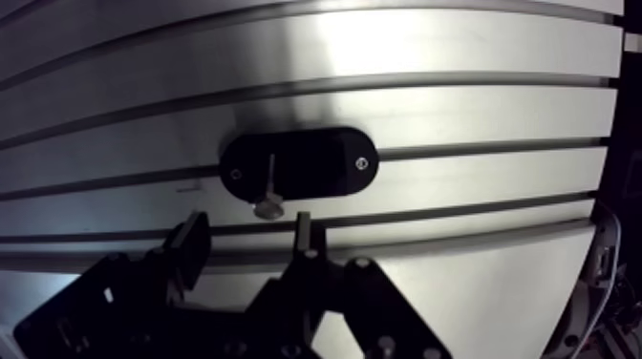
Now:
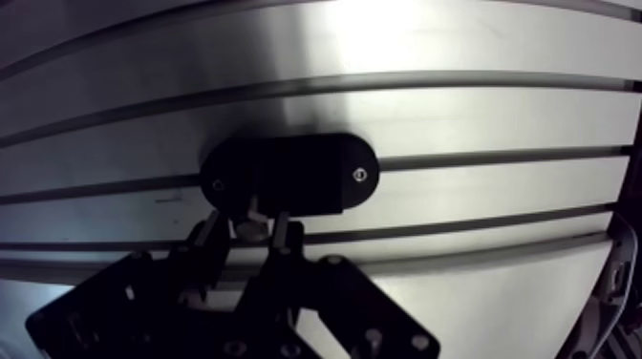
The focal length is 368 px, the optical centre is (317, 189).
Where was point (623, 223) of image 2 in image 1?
[605, 210]
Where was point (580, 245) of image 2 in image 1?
[565, 230]
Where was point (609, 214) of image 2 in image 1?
[592, 201]
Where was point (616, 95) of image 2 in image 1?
[593, 90]
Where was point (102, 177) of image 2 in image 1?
[124, 169]
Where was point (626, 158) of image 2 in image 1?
[604, 149]
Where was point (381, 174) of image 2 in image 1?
[380, 163]
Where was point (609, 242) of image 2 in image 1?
[592, 228]
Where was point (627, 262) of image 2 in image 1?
[611, 246]
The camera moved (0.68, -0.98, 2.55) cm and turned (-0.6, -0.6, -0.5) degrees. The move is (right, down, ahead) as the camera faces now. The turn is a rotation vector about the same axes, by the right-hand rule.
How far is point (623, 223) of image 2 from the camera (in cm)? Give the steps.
Match in image 1: (605, 210)
Lens distortion: too large to triangulate
Depth ~ 23.4 cm
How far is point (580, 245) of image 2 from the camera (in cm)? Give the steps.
Match in image 1: (565, 230)
Lens distortion: too large to triangulate
Depth ~ 23.3 cm
